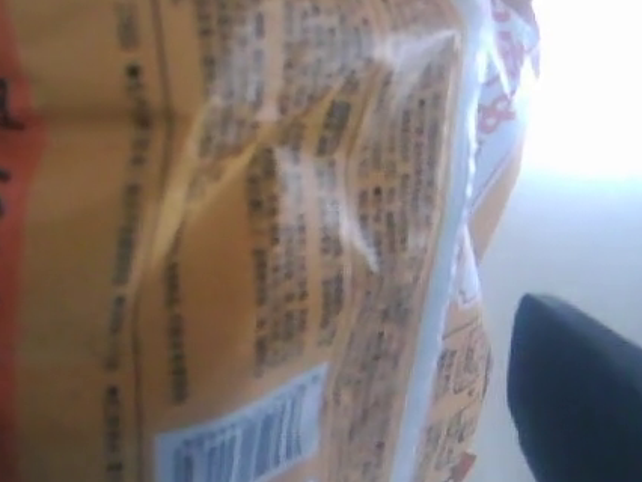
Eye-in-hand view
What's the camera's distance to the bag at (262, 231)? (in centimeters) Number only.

8.4

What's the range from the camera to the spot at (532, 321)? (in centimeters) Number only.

11.3

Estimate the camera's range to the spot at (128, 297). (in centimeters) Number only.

7.7

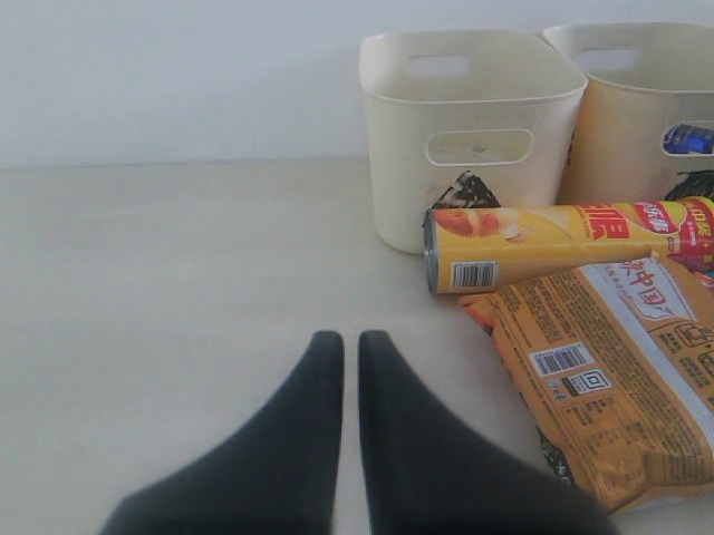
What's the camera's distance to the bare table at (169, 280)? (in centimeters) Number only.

46.6

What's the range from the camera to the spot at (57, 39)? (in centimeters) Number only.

59.8

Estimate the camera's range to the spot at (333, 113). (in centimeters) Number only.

64.8

